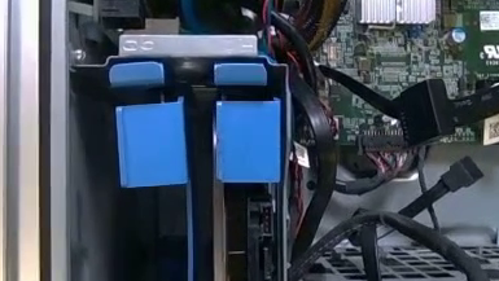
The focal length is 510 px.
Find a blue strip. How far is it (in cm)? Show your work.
Pixel: (230, 74)
Endpoints: (214, 75), (266, 75)
Span in the image = 266 - 214 = 52 px
Actual span ≈ 1.6 cm
Distance = focal length · actual span / span in the image = 510 · 1.6 / 52 = 15.7 cm
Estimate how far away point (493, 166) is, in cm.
31.6
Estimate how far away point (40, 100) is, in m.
0.15
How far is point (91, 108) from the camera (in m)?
0.17
